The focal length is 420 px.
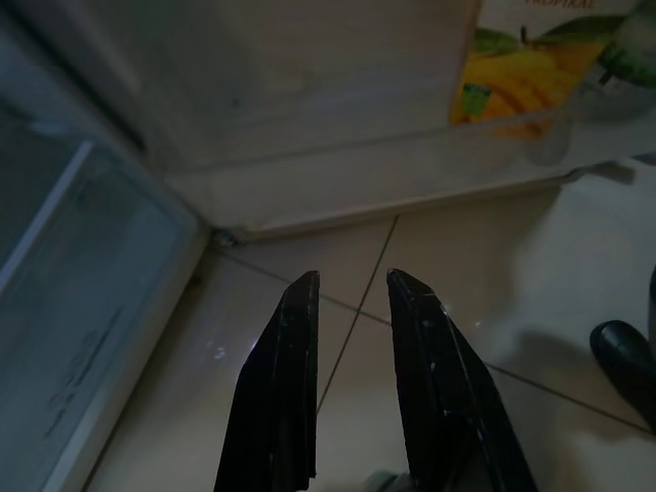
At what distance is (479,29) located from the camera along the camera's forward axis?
0.233 m

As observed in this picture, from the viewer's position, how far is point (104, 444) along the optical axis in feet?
1.990

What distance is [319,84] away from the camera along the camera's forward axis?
33.5 cm

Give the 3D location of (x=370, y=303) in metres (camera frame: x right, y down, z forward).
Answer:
(0.061, 0.092, 0.650)

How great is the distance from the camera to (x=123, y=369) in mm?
574

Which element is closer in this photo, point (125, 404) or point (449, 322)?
point (449, 322)

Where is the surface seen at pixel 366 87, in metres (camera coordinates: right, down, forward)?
(0.029, -0.129, 0.342)

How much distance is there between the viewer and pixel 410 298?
0.087 m

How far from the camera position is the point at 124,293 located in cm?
54.7

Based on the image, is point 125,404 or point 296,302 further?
point 125,404

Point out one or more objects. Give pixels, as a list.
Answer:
- floor tiles [359,359]

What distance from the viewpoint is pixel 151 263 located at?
57.7cm

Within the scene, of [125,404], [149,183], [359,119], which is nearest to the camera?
[359,119]

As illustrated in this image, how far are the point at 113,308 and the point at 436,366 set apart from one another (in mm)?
554

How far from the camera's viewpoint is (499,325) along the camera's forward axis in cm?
62.2

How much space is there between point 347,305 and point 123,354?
12.83 inches

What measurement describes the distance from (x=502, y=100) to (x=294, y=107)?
16.4 centimetres

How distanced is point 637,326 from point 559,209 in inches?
8.01
